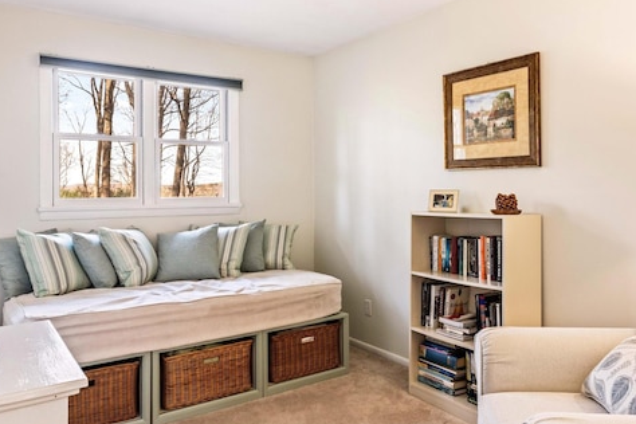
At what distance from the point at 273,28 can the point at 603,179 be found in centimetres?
240

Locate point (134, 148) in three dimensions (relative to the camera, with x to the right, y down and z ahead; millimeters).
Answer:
(-1320, -465, 3660)

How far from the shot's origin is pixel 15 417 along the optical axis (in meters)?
1.32

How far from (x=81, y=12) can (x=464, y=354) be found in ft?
10.5

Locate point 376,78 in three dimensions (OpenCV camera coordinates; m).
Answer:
(0.44, -0.99, 3.62)

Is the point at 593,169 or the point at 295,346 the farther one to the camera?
the point at 295,346

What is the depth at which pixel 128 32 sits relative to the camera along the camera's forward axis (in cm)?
351

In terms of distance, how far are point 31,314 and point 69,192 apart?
116 centimetres

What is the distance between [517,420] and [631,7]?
186cm

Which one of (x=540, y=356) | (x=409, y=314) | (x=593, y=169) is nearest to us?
(x=540, y=356)

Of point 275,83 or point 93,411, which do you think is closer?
point 93,411

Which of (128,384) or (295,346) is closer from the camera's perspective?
(128,384)

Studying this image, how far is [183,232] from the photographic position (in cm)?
356

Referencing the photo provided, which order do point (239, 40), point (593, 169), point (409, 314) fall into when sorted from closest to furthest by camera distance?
point (593, 169) < point (409, 314) < point (239, 40)

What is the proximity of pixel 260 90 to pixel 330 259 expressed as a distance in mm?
1518

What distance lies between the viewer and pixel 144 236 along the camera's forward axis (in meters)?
3.39

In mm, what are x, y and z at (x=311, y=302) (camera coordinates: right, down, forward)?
(-35, 583, 3231)

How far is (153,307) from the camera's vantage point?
2.72m

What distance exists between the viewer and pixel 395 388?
309 cm

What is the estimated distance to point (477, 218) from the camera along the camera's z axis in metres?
2.68

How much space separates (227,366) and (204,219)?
51.1 inches

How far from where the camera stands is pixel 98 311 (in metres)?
2.58

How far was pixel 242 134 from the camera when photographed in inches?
158
